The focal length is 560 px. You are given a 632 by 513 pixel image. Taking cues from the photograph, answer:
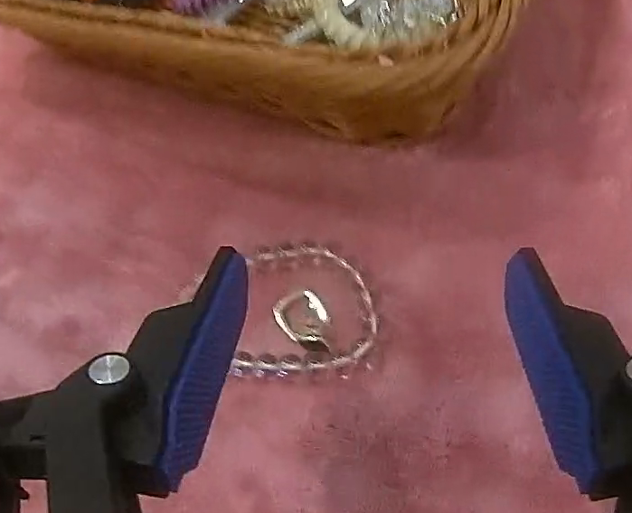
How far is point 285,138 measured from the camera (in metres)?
0.209

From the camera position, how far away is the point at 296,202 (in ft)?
0.634

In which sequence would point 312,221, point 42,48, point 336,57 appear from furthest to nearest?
point 42,48, point 312,221, point 336,57

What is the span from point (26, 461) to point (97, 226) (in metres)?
0.148

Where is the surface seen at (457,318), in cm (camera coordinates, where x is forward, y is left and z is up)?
(15.9, -4.0, -1.9)

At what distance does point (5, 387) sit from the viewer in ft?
0.602

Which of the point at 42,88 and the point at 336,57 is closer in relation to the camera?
the point at 336,57

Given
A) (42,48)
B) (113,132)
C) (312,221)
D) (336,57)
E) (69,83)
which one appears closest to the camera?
(336,57)

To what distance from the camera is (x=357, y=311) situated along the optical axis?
168mm

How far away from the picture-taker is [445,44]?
130 mm

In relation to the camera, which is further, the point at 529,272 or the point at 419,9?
the point at 419,9

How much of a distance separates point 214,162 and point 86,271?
0.217 feet

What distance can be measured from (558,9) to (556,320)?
174mm

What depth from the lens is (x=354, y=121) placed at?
17.8 centimetres

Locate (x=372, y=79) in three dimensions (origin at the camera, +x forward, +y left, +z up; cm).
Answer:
(13.2, -1.4, 4.3)

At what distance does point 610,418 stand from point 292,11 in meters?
0.192

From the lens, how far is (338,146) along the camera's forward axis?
20.0 cm

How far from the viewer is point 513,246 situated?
0.164 m

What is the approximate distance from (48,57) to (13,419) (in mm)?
268

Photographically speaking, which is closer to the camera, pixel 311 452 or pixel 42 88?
pixel 311 452

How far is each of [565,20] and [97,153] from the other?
211 millimetres

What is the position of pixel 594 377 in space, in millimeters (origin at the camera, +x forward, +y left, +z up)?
(77, -41, -20)

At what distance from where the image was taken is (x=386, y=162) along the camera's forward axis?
191 mm
